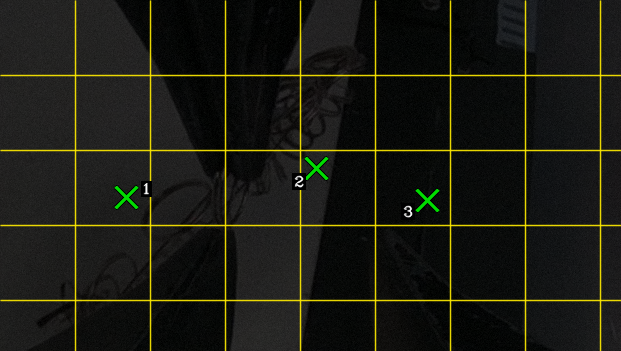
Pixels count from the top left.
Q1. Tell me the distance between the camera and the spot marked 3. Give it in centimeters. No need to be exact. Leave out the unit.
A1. 43

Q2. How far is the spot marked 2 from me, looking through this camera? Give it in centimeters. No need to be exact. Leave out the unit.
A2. 42

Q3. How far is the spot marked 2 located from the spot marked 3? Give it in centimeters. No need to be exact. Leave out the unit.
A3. 7

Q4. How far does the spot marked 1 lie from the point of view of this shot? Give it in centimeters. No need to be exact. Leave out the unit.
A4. 40

